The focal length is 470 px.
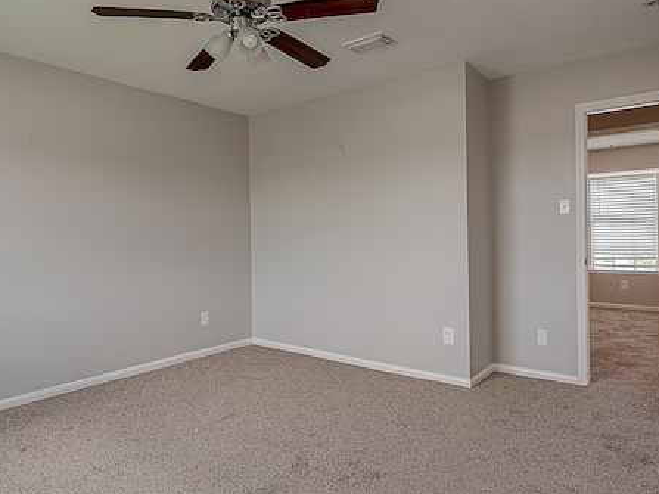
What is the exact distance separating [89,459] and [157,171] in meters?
2.39

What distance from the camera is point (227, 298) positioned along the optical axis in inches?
183

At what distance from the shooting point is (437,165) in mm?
3613

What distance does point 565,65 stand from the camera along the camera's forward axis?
3.59 meters

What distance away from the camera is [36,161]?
321cm

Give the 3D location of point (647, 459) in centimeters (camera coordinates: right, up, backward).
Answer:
(157, -105, -243)

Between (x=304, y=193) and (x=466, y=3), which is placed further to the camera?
(x=304, y=193)

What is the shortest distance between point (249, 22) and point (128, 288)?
8.30 ft

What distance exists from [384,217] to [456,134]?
2.83 ft

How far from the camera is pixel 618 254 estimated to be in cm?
731

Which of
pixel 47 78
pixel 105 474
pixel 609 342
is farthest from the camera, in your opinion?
pixel 609 342

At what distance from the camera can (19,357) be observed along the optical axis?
312cm

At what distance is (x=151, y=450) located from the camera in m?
2.48

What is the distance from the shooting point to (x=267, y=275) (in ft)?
15.6

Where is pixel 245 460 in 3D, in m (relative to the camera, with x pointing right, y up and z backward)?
(-0.43, -1.08, -2.38)

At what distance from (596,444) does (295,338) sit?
8.68 ft

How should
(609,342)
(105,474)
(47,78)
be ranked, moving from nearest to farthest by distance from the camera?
(105,474) → (47,78) → (609,342)

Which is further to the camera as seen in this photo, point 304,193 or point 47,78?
point 304,193

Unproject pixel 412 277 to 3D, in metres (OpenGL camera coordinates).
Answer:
(0.65, -0.24, -3.78)

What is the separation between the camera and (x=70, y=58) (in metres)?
3.14

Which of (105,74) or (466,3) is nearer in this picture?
(466,3)

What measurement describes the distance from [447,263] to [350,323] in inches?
42.2

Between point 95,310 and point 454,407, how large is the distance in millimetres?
2724
